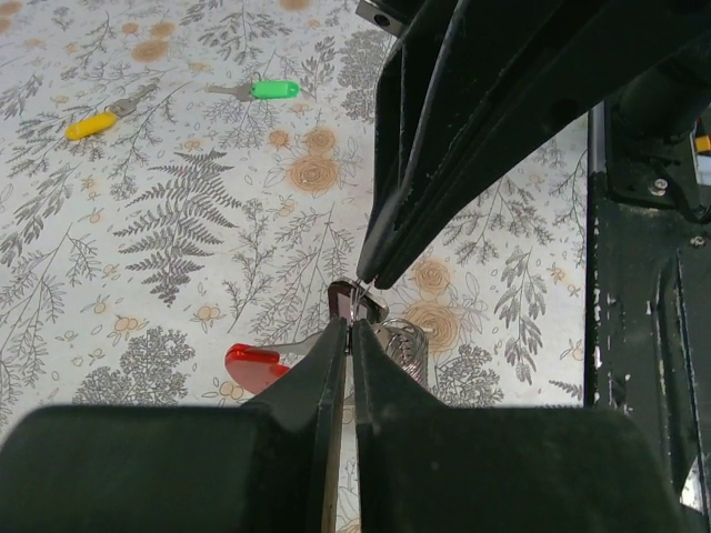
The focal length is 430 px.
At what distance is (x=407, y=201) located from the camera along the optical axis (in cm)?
12.9

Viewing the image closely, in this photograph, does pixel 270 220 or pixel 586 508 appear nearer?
pixel 586 508

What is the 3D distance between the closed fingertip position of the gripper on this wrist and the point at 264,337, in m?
0.170

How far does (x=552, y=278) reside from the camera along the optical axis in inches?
12.83

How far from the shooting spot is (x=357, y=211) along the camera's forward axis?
359 mm

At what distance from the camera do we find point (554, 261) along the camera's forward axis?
0.333 m

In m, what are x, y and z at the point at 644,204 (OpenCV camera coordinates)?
(0.237, -0.056, 0.354)

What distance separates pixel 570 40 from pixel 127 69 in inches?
19.48

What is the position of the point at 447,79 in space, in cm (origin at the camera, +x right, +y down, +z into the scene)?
(2.2, -4.8, 10.6)

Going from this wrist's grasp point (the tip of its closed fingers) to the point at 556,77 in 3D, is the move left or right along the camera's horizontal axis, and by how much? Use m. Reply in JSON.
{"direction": "right", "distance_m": 0.050}

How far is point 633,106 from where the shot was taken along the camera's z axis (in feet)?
1.224

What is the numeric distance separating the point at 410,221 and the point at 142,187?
0.321m

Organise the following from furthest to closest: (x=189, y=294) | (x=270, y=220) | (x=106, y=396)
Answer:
1. (x=270, y=220)
2. (x=189, y=294)
3. (x=106, y=396)

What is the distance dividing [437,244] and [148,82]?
13.65 inches

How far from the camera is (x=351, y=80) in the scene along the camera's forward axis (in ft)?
1.454

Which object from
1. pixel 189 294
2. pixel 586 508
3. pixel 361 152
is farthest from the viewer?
pixel 361 152

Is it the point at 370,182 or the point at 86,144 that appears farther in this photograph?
the point at 86,144

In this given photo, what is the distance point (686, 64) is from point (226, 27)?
1.488 feet

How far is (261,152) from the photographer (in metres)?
0.394

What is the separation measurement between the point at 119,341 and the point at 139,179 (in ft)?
0.501

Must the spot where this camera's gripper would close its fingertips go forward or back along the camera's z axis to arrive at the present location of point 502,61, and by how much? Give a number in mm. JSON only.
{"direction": "back", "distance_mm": 48}

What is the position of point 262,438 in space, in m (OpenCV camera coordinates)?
(-0.008, 0.014, 0.035)

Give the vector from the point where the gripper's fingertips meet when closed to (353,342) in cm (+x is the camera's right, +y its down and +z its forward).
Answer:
(0.3, 0.1, -2.8)

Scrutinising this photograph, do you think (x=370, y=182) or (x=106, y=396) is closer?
(x=106, y=396)

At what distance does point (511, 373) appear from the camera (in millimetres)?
290

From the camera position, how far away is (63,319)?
313 millimetres
